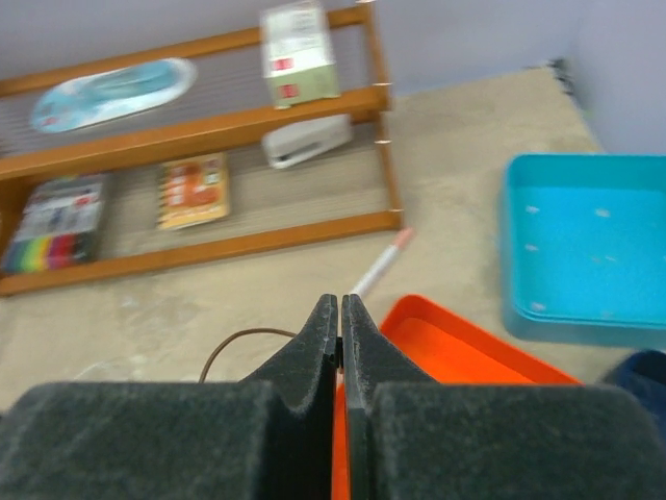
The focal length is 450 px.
quick check: point (171, 75) or point (50, 400) closer to cam? point (50, 400)
quick check: point (282, 334) or point (480, 136) closer to cam? point (282, 334)
quick check: point (74, 25) or point (308, 431) closer to cam? point (308, 431)
